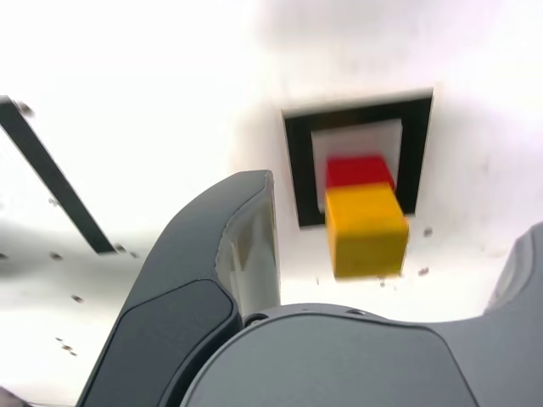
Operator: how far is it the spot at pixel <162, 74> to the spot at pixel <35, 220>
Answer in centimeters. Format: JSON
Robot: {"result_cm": 17.9}
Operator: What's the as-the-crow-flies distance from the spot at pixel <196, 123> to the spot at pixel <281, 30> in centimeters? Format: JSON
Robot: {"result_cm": 8.0}
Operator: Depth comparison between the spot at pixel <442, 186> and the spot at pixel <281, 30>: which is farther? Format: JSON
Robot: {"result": "spot at pixel <442, 186>"}
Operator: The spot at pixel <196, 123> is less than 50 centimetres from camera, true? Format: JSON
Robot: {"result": true}
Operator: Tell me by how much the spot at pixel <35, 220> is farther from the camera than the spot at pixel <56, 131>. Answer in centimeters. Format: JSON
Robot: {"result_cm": 5.1}
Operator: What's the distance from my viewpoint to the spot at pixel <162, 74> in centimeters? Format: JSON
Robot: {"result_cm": 20.2}
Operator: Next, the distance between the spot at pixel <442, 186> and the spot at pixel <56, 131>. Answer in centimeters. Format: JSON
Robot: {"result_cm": 28.6}
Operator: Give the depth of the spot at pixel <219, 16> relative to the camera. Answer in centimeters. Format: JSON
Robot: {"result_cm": 18.2}
